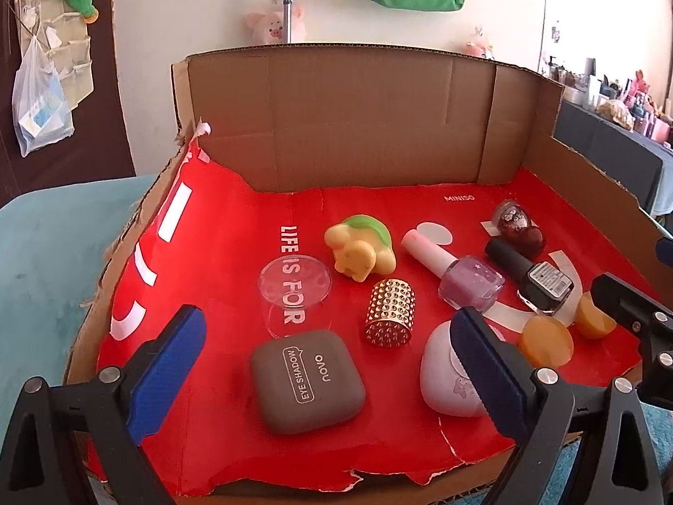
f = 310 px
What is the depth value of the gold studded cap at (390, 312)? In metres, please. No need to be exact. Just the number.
0.15
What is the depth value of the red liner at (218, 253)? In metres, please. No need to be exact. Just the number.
0.20
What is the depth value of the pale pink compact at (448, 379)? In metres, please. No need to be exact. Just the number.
0.12
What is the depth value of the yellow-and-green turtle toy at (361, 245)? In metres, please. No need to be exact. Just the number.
0.18
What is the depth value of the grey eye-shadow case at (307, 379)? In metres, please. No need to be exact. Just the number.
0.12
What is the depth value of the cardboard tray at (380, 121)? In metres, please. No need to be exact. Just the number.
0.27
